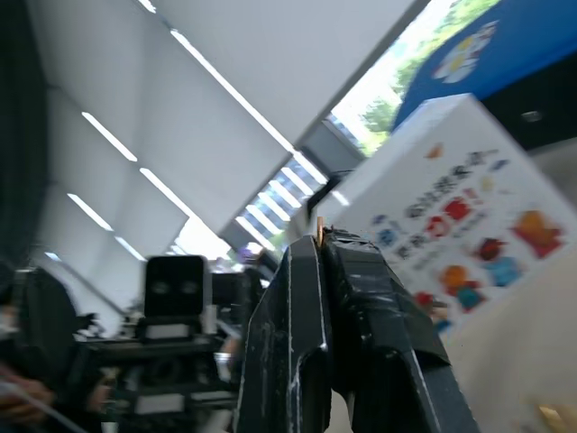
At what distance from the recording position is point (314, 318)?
2.33 inches

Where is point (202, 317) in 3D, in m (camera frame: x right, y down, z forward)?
(-0.049, 0.061, 0.215)

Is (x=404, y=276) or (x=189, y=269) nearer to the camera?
(x=189, y=269)

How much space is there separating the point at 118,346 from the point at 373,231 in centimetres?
19.9

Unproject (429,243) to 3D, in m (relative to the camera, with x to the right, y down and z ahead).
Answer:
(0.116, 0.021, 0.280)

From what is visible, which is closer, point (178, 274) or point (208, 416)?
point (208, 416)

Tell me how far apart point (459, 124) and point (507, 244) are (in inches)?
3.87

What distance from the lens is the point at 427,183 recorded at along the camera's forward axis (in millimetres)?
270

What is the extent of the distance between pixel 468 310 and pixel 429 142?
5.49 inches

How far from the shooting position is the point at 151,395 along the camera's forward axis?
16.8 centimetres

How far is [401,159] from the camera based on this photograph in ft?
0.890

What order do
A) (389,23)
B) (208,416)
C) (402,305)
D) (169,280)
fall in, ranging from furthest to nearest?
(389,23), (169,280), (208,416), (402,305)

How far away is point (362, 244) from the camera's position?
8.0cm

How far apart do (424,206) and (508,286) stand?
0.301 feet

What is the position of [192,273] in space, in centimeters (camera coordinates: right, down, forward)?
(-5.8, 3.7, 22.7)

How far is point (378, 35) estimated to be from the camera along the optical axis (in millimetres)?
1143

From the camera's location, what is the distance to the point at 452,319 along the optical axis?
29.0 cm

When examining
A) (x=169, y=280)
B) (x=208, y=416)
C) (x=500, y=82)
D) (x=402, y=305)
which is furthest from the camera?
(x=500, y=82)

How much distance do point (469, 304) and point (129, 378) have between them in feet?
0.826

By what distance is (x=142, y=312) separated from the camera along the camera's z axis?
0.215 m

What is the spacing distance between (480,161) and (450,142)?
26 millimetres

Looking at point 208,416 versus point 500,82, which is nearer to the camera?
point 208,416

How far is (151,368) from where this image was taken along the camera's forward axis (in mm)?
180
